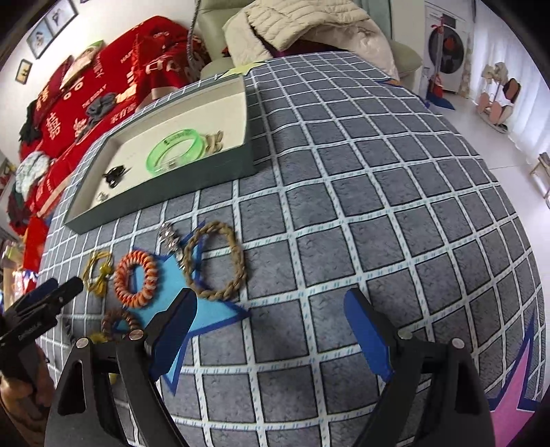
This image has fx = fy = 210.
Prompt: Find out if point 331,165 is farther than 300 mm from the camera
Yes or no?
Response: no

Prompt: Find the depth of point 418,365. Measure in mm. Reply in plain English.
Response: Somewhere near 49 mm.

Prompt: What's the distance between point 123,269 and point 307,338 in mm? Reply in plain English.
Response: Roughly 170 mm in a straight line.

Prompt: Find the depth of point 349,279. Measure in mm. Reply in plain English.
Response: Close to 127 mm.

